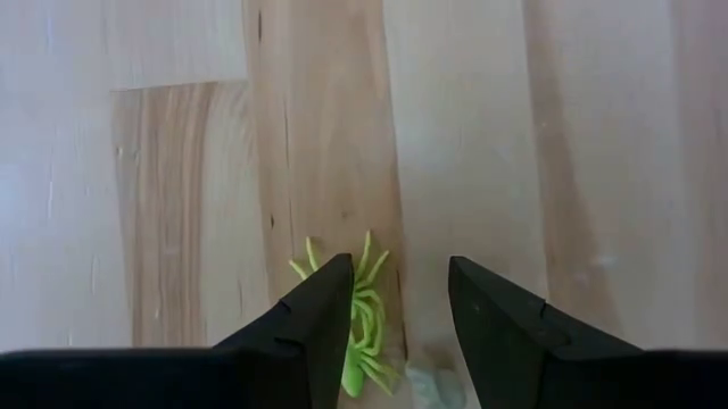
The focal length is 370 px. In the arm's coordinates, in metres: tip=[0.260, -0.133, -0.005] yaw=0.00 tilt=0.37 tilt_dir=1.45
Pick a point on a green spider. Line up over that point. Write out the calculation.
Green spider: pixel (362, 365)
Where the gripper would land: (399, 270)
Gap right in the picture ≈ -0.012 m
Gap up in the picture ≈ -0.028 m
Picture right, in the arm's axes = (cos(yaw), sin(yaw)) = (cos(0.00), sin(0.00)) = (1.000, 0.000)
Picture up, in the arm's axes = (-sin(yaw), cos(yaw)) = (0.000, 1.000)
Move = gap right * picture right + gap up * picture up = -0.012 * (1.000, 0.000) + (-0.028) * (0.000, 1.000) = (-0.012, -0.028) m
Target = tip + move = (0.260, -0.133) + (-0.012, -0.028) = (0.248, -0.161) m
Distance to move = sqrt((-0.012)^2 + (-0.028)^2) = 0.030 m
Lined up before the move (within 0.02 m)? 0.030 >= 0.02, so no
